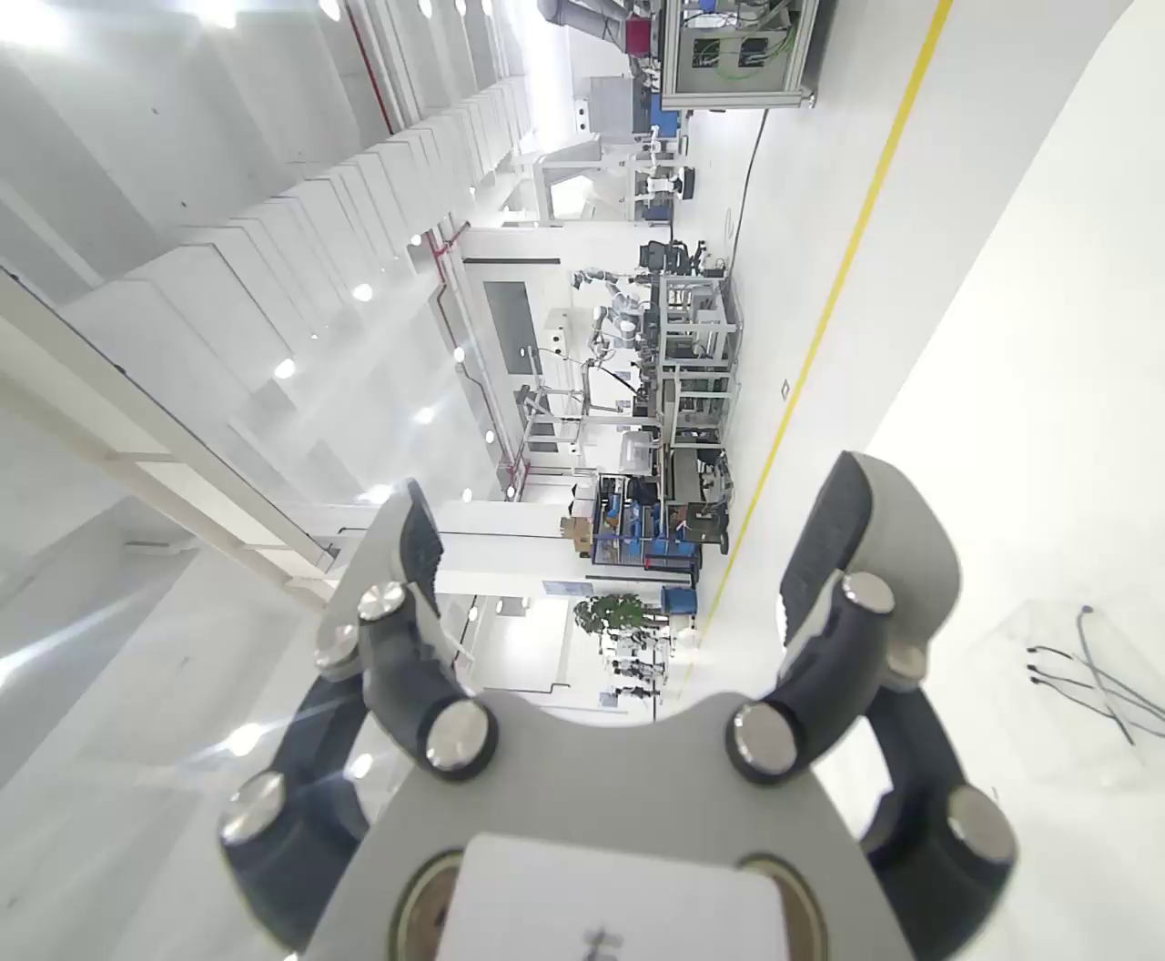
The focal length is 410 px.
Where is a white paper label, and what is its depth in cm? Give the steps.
Pixel: (528, 899)
Opposite edges: (453, 897), (779, 897)
Apparent span = 779 - 453 = 326 px
Physical span ≈ 3.5 cm
Distance = focal length × physical span / apparent span = 410 × 3.5 / 326 = 4.4 cm
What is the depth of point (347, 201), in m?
3.064
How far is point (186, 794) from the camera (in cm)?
289.3
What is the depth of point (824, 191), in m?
2.065
